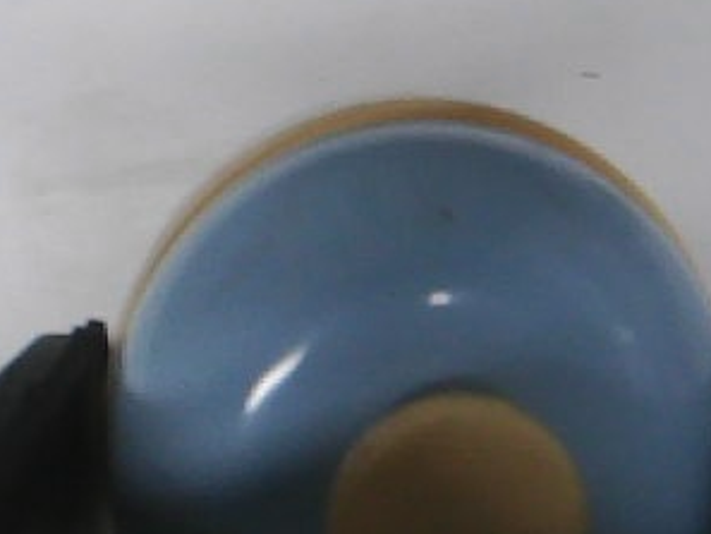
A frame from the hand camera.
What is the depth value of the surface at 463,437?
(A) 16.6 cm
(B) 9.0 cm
(B) 9.0 cm
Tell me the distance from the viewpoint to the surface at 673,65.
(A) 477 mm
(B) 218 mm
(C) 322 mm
(B) 218 mm
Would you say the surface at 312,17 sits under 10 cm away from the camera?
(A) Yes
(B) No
(B) No
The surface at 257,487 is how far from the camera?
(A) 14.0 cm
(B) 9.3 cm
(B) 9.3 cm
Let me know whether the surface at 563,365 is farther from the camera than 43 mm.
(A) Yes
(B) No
(A) Yes
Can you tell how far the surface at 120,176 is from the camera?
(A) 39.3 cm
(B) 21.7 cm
(B) 21.7 cm
